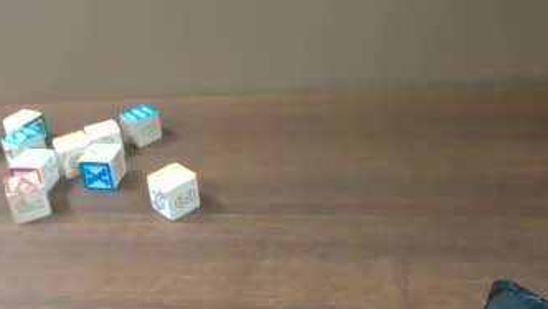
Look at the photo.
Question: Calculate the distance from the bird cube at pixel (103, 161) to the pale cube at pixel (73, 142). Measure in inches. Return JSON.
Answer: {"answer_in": 2.0}

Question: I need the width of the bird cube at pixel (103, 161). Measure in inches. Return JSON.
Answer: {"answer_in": 1.5}

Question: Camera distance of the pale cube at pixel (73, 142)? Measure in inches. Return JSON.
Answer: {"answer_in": 19.6}

